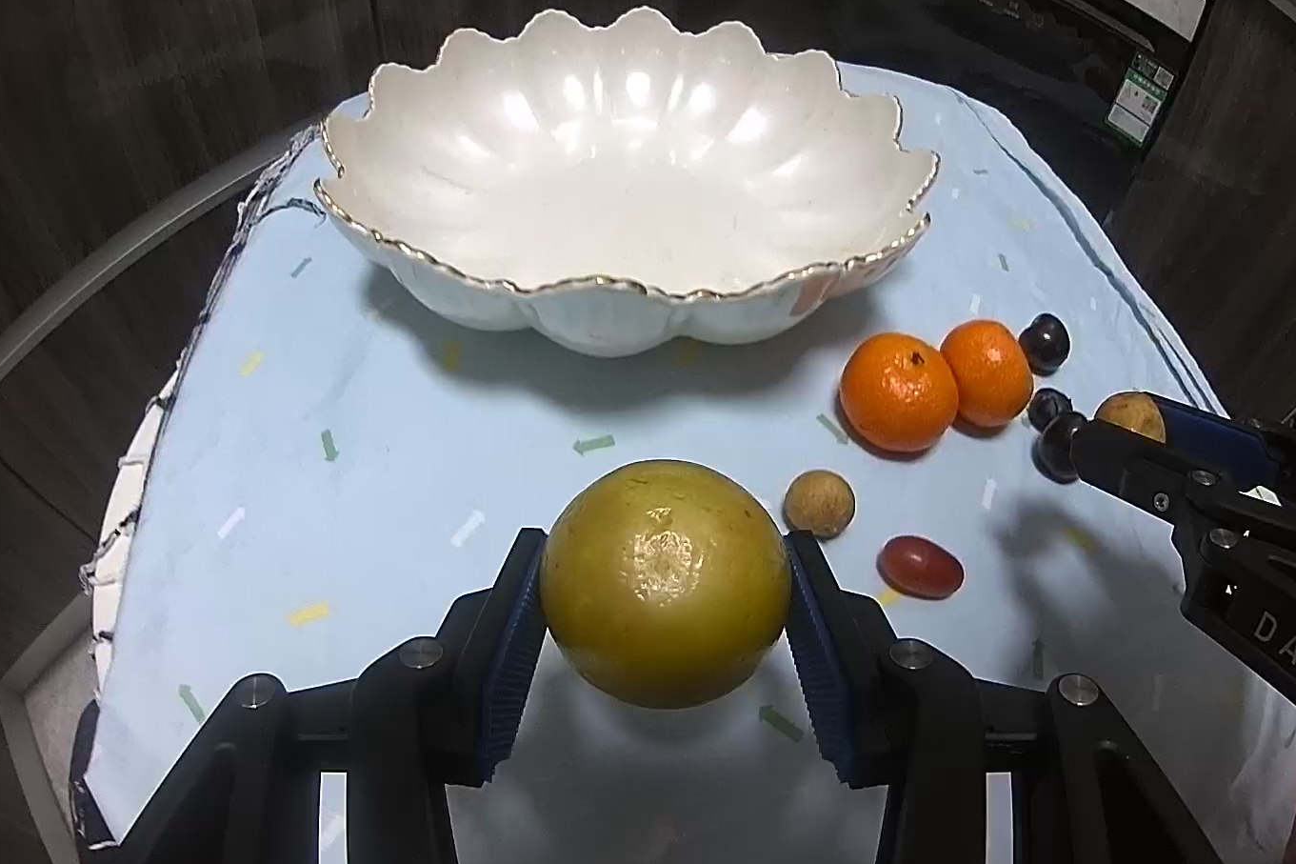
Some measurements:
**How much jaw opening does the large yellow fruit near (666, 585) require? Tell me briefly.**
roughly 4cm

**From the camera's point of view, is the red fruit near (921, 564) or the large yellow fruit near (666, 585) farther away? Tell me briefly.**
The red fruit.

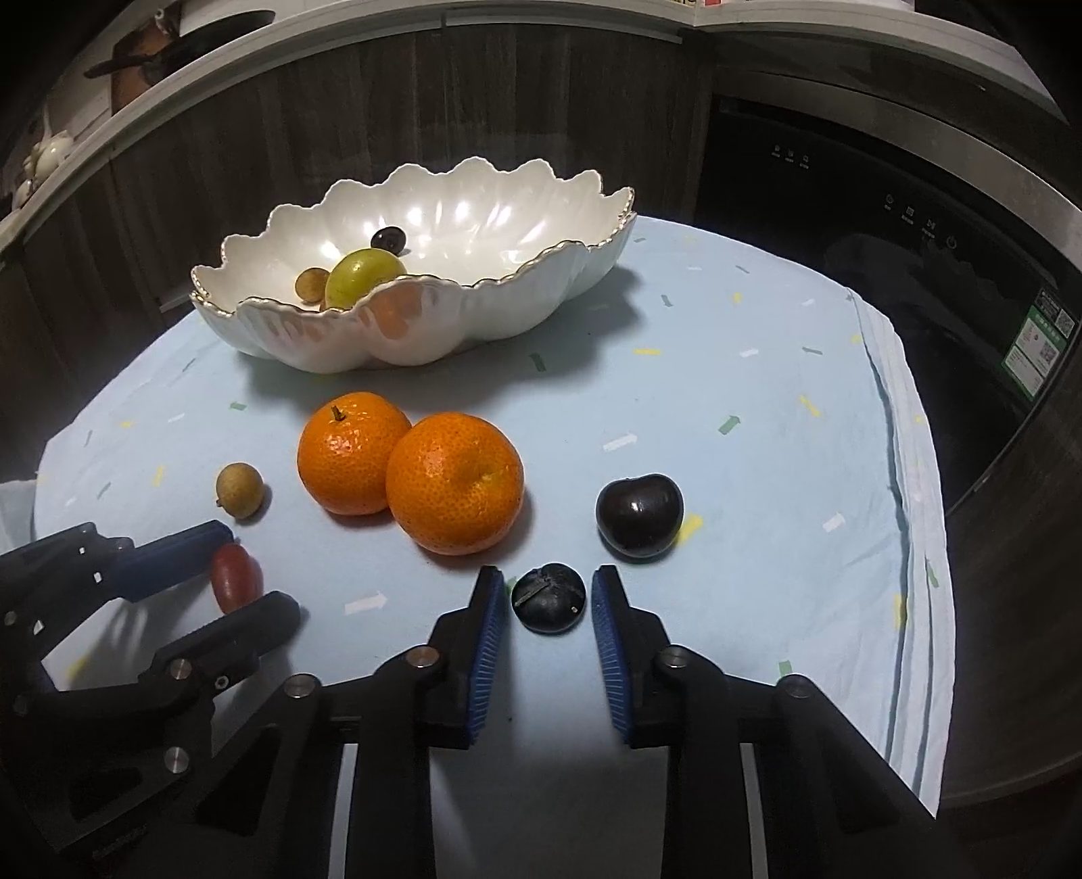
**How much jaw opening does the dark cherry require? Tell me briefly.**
roughly 3cm

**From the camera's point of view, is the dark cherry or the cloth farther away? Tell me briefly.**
The cloth.

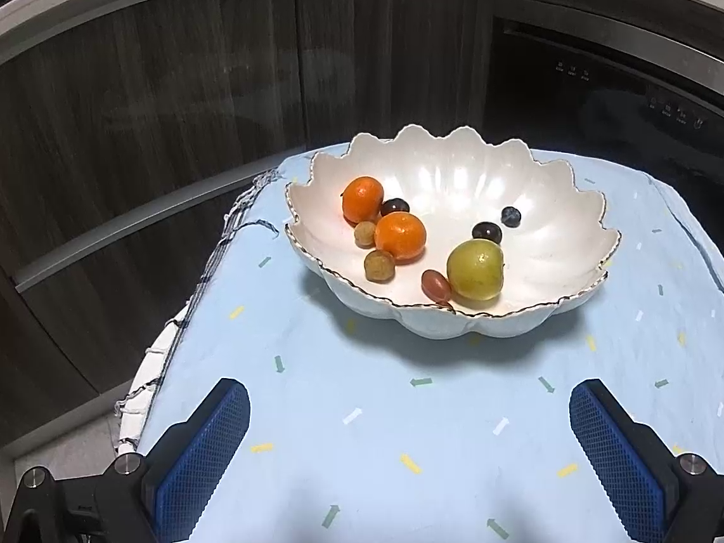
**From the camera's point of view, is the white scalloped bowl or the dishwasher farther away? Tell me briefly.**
The dishwasher.

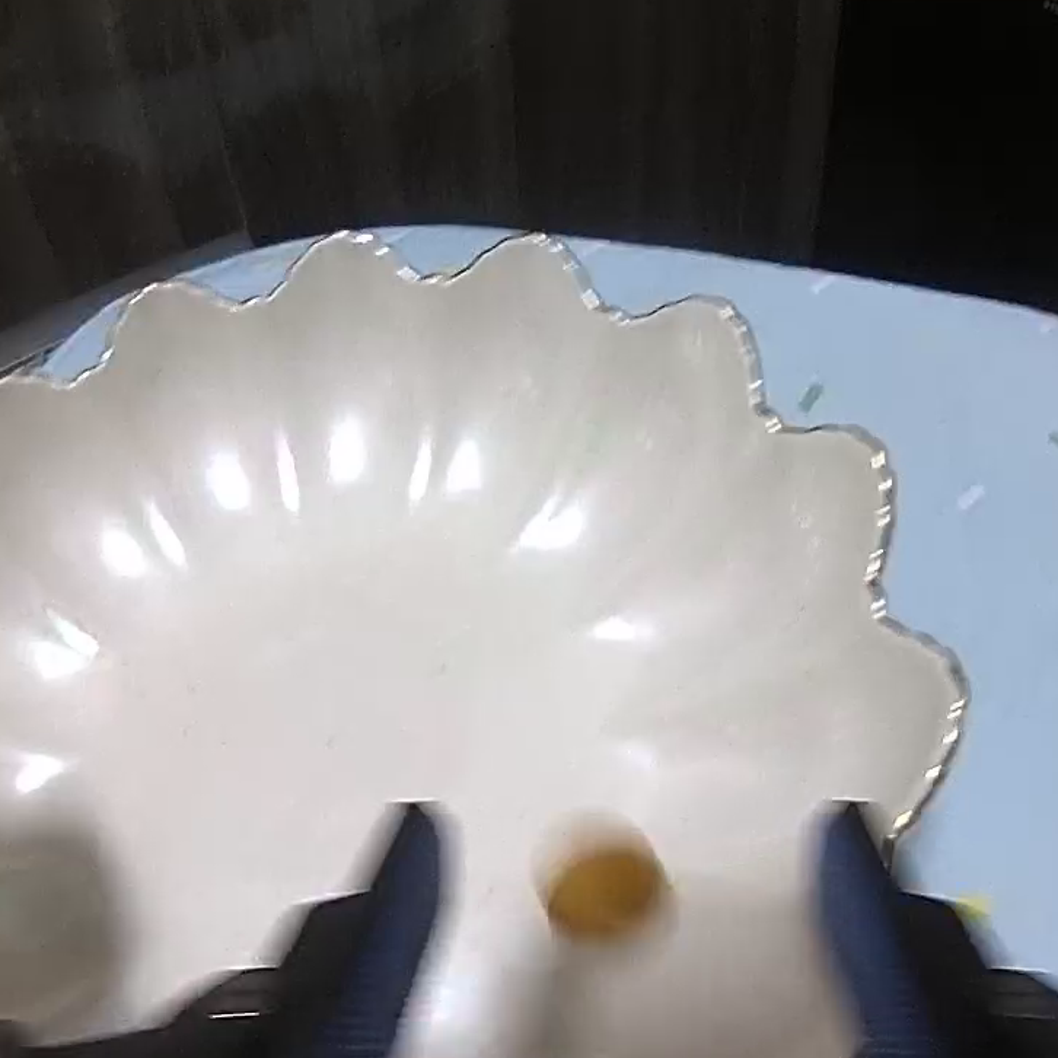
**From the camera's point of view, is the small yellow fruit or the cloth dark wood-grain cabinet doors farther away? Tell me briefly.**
The cloth dark wood-grain cabinet doors.

